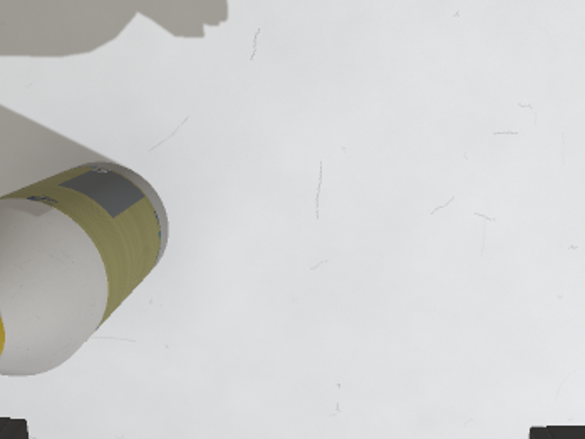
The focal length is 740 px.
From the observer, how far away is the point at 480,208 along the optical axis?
1.108ft

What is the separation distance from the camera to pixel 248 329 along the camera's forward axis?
1.178ft

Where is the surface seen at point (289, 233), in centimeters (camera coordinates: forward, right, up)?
(34.7, -0.1, -0.7)

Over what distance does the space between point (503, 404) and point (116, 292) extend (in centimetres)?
19.9

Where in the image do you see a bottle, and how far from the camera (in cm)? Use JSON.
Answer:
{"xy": [24, 278], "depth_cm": 22.8}

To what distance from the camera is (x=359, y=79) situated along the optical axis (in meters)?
0.33

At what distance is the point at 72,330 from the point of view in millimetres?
244

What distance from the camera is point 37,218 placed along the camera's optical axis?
24.3cm

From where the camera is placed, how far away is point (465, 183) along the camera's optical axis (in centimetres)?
33.6

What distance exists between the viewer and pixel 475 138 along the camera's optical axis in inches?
13.05

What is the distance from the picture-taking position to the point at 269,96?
335mm

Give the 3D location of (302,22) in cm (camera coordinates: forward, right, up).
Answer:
(32.7, 0.5, 8.4)
